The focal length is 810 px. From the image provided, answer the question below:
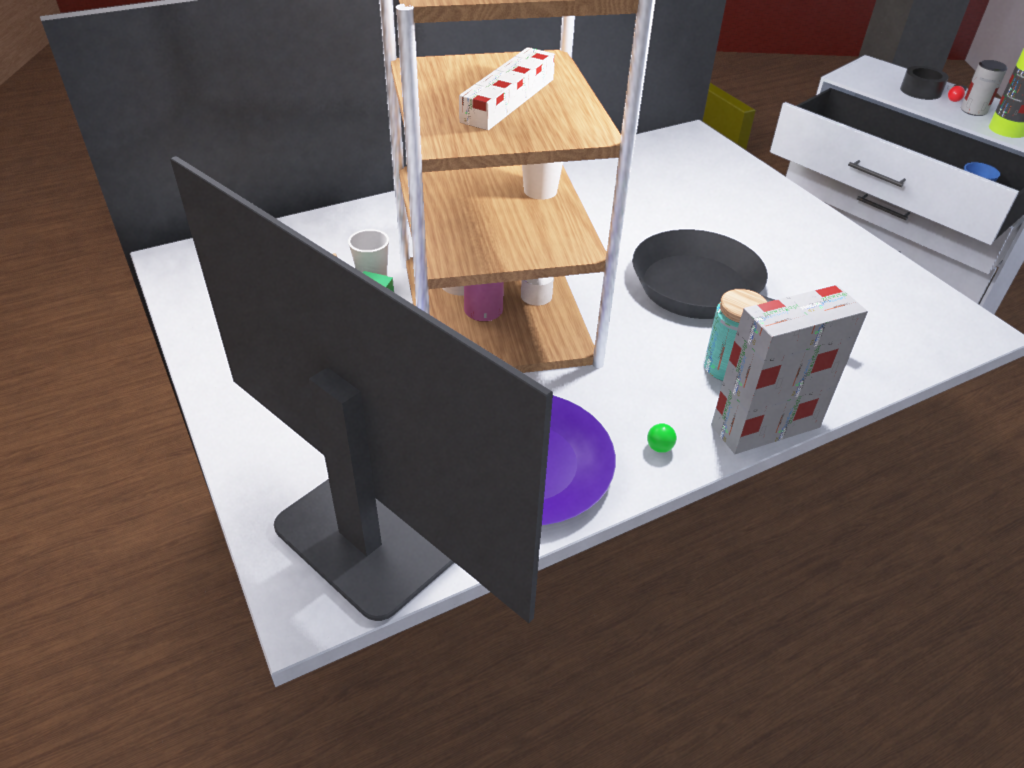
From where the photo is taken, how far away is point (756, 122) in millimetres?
3743

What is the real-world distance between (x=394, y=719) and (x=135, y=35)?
1.346 m

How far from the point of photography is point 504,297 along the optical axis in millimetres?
1411

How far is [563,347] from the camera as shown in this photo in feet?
4.324

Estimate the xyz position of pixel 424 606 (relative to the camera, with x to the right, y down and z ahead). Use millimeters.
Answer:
(-106, 269, 985)

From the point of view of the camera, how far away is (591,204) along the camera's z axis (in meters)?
1.678

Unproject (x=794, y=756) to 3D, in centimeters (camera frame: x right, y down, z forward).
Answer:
(56.9, 75.0, 163.8)

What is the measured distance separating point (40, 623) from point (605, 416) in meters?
1.406

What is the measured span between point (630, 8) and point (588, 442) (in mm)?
569

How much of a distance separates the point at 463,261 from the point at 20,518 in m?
1.510

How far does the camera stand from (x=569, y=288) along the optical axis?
143.5 centimetres

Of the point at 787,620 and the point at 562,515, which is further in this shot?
the point at 787,620

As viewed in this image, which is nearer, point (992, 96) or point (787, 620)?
point (787, 620)

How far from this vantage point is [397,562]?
1.018m

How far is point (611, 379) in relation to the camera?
129.1 cm

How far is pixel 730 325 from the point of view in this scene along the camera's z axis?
1217mm

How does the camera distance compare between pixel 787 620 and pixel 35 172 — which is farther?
pixel 35 172

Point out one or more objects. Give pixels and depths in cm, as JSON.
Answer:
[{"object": "box", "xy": [505, 88], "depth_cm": 108.2}, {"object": "cylinder", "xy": [537, 291], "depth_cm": 137.5}]
